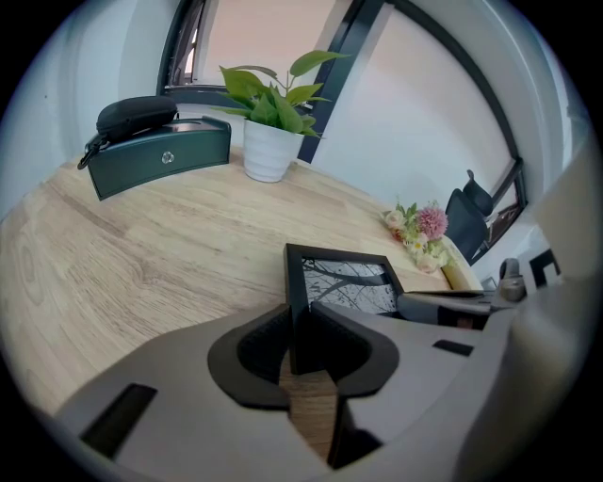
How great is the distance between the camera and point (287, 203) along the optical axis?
0.737ft

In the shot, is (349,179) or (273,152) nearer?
(273,152)

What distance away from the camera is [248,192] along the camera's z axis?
212 mm

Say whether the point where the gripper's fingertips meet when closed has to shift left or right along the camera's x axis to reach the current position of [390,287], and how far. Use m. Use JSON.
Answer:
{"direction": "right", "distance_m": 0.103}

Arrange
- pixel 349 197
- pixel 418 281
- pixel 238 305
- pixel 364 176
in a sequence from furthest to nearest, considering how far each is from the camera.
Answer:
pixel 364 176, pixel 349 197, pixel 418 281, pixel 238 305

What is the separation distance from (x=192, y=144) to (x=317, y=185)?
26.3 cm

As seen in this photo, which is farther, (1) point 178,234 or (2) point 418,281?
(2) point 418,281

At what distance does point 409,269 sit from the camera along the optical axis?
0.216m

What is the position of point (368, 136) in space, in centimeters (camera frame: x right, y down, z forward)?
(35.7, -52.7, 60.1)

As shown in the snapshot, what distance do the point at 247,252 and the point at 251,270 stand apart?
0.069 ft

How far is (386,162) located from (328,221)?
75.8cm

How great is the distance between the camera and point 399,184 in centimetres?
76.3

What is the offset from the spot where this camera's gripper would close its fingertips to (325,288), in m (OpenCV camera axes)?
(0.017, -0.004, 0.022)

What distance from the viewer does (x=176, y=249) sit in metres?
0.110

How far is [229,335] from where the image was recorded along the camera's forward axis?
2.44 inches

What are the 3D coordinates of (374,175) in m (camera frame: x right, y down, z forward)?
(0.441, -0.367, 0.744)

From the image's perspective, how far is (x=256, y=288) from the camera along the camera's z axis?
4.62 inches

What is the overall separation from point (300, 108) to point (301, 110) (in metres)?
0.010

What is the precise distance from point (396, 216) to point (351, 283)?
212 mm

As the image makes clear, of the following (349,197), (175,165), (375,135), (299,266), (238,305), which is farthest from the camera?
(375,135)

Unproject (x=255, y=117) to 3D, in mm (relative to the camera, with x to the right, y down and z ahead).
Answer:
(-63, -174, 164)

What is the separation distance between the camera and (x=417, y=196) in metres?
0.803

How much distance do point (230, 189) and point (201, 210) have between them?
0.064 metres

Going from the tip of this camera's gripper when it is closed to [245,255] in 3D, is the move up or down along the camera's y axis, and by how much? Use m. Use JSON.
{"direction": "up", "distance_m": 0.035}

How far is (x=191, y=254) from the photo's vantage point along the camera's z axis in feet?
0.375

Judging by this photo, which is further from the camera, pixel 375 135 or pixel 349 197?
pixel 375 135

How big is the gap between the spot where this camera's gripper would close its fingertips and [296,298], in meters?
0.013
